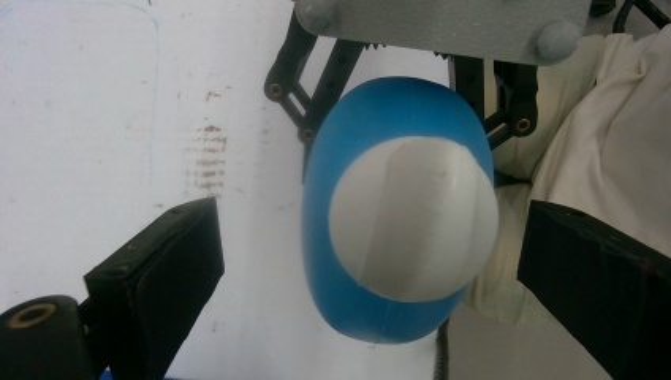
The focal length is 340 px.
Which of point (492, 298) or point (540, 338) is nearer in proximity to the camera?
point (492, 298)

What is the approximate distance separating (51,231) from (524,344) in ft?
3.360

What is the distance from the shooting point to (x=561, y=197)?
1.282 feet

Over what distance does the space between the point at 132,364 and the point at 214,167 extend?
301 mm

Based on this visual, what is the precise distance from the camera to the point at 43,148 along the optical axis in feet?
1.180

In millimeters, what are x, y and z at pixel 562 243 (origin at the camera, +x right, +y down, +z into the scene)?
(53, 12, 79)

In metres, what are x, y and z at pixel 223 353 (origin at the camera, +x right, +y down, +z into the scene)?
(-0.114, 0.169, 0.352)

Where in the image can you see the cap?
[412,217]

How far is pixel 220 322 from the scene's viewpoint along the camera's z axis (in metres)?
0.351

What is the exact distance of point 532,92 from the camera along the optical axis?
0.431 ft

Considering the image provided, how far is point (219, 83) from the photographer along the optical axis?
13.57 inches

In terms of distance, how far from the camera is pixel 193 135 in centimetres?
34.8

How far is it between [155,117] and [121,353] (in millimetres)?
338

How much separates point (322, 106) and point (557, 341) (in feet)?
3.374

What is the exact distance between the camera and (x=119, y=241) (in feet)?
1.169

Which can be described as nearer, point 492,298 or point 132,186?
point 132,186

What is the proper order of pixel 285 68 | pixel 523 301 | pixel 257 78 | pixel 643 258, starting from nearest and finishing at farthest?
1. pixel 643 258
2. pixel 285 68
3. pixel 257 78
4. pixel 523 301

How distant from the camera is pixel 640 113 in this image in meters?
0.354
